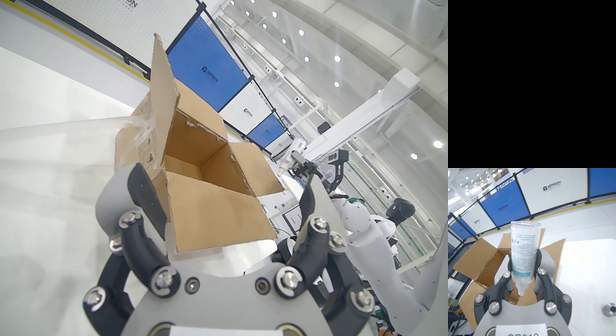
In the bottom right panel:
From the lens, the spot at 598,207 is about 5 ft away.
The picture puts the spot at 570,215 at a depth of 6 ft.
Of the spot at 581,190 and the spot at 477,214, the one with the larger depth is the spot at 477,214.
